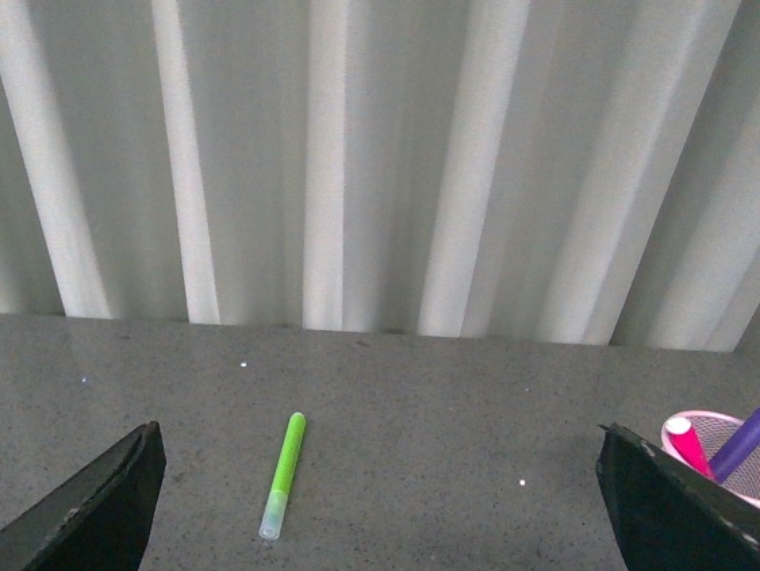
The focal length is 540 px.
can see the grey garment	no
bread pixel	no bread in view
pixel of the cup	(713, 433)
